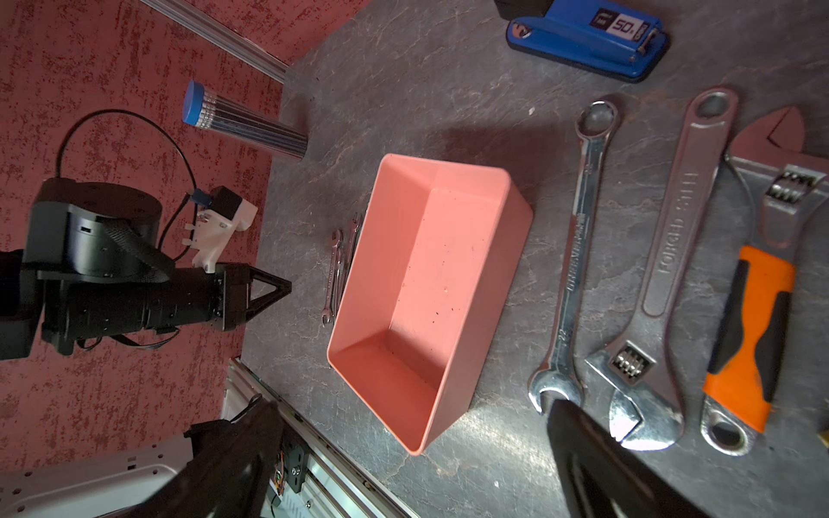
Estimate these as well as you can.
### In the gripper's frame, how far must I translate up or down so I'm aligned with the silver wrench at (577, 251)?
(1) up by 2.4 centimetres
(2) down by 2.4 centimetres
(2) down by 2.4 centimetres

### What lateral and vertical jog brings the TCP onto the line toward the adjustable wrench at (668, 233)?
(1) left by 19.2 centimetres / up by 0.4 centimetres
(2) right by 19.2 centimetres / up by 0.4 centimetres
(2) right by 19.2 centimetres / up by 0.4 centimetres

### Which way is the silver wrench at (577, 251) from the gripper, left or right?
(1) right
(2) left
(1) right

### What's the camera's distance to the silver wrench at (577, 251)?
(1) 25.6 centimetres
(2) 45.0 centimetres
(1) 25.6 centimetres

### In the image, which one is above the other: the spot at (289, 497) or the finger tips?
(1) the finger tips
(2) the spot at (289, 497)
(1) the finger tips

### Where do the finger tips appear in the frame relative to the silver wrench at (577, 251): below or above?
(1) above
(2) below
(2) below

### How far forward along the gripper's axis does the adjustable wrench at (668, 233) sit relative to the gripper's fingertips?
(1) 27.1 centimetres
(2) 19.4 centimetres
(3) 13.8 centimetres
(3) 13.8 centimetres

